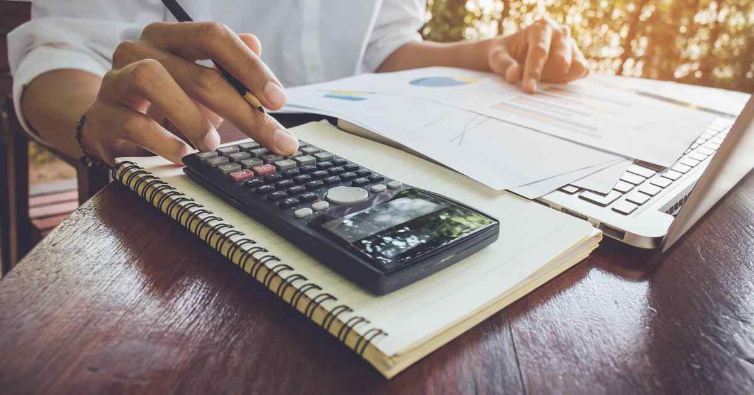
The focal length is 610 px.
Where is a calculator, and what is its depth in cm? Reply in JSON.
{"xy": [346, 213], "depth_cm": 27.3}
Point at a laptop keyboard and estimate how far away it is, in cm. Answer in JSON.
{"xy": [655, 176], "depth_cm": 35.9}
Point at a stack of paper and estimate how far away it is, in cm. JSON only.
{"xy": [512, 124], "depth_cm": 43.4}
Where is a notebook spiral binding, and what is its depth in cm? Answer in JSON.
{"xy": [245, 256], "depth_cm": 25.3}
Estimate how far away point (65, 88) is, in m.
0.46
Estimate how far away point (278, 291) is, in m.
0.24
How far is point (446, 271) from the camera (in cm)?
25.1
